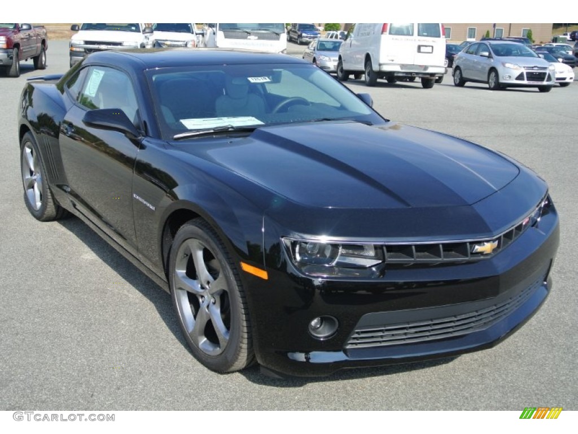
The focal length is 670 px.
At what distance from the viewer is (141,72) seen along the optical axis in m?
4.35

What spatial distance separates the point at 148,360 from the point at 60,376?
0.44m

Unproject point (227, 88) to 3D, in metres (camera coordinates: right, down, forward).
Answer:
(-0.40, -0.84, 4.38)

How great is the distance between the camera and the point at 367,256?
284 centimetres

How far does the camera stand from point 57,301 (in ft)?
14.0

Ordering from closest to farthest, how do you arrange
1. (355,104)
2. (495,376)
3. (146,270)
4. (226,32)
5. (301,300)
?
(301,300), (495,376), (146,270), (355,104), (226,32)

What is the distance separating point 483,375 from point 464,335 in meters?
0.43

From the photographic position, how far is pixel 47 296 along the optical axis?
4332mm

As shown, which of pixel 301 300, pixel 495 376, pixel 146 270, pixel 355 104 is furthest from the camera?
pixel 355 104

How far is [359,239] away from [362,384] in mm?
831

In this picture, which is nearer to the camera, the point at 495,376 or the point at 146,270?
the point at 495,376

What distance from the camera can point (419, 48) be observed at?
66.1 ft

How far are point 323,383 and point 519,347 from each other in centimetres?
114

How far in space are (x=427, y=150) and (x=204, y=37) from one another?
70.1ft

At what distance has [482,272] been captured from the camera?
291 centimetres

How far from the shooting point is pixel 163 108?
411cm

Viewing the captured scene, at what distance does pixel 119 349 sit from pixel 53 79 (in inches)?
143

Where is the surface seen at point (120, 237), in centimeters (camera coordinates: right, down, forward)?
(-109, 13, 432)

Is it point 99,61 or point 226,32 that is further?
point 226,32

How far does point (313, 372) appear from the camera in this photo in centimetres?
292

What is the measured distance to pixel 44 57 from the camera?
22453 millimetres

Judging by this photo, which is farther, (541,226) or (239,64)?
(239,64)

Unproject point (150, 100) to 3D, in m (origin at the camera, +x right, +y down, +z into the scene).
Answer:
(-0.86, -0.72, 4.13)
